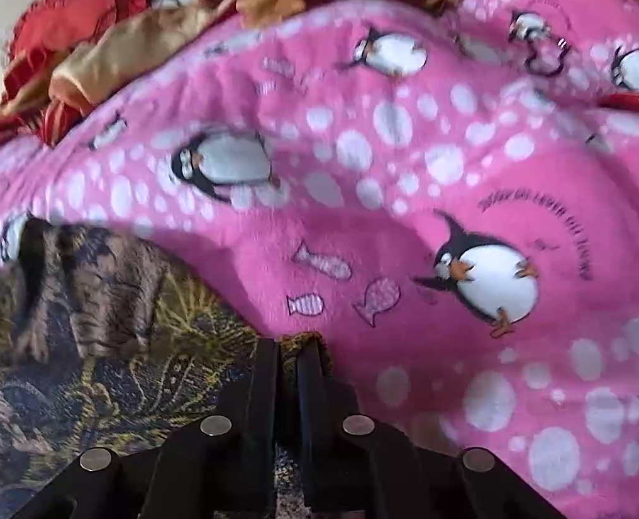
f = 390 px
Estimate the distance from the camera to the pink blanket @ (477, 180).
15.7 centimeters
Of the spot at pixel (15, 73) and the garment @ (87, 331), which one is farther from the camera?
the spot at pixel (15, 73)
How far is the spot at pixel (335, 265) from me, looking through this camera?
15.3 centimeters
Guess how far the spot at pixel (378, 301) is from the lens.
14.5 centimeters
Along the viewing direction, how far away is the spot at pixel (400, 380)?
13.2 centimeters
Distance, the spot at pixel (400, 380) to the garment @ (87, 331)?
14.3 centimeters
